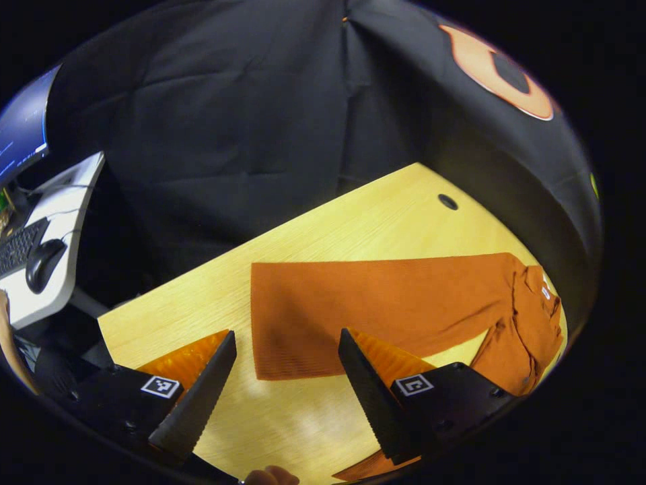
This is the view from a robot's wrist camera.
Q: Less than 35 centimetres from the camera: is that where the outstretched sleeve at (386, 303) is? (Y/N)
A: Y
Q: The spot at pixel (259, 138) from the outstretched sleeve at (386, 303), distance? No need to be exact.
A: 55 centimetres
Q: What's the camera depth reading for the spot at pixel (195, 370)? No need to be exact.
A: 8 centimetres
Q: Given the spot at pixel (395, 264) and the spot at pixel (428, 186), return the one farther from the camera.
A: the spot at pixel (428, 186)
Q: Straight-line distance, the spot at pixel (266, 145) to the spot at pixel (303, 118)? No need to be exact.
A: 14 centimetres
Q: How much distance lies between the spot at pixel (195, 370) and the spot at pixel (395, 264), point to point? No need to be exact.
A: 23 centimetres
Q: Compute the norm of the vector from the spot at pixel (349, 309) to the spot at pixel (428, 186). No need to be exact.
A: 41 centimetres
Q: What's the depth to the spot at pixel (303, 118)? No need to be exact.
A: 48 centimetres
